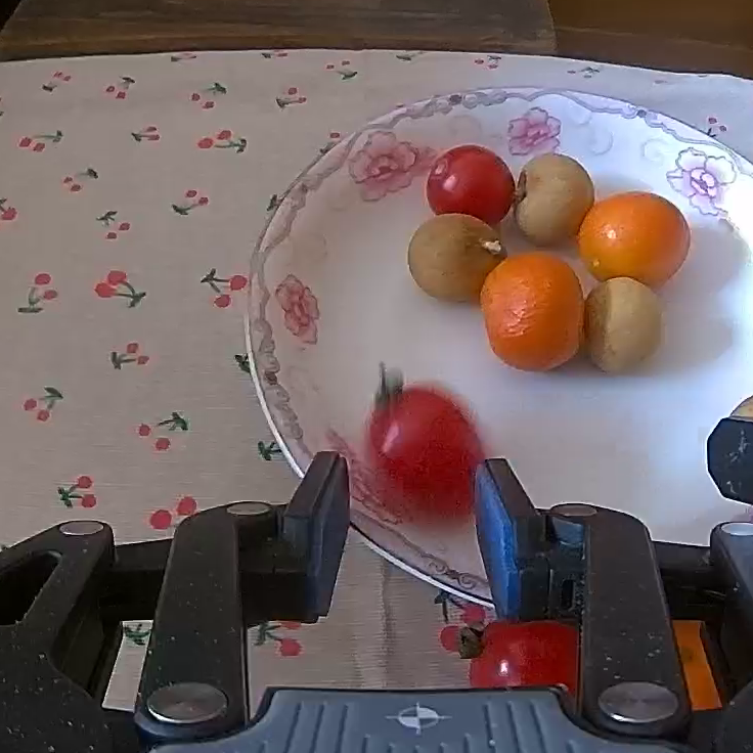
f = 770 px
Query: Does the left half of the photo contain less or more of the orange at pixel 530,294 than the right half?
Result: Less
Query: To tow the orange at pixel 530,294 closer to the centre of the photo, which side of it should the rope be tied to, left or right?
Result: Left
